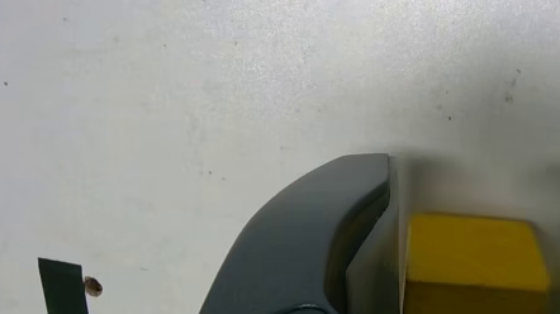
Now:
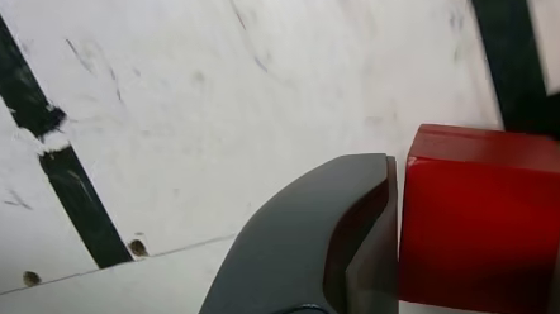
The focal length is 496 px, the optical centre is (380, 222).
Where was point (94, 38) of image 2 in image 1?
out of view
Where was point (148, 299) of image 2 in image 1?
out of view
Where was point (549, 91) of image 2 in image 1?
out of view
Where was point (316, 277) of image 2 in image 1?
on the gripper
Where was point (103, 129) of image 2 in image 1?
out of view
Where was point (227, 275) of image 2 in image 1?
on the gripper
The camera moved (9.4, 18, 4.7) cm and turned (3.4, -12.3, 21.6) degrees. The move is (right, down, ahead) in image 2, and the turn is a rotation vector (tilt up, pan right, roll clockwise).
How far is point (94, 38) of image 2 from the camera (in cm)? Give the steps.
In image 1: out of view, so can't triangulate
Estimated depth ≈ 17.9 cm
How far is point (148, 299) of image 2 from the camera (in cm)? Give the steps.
In image 1: out of view, so can't triangulate
Estimated depth ≈ 21.9 cm
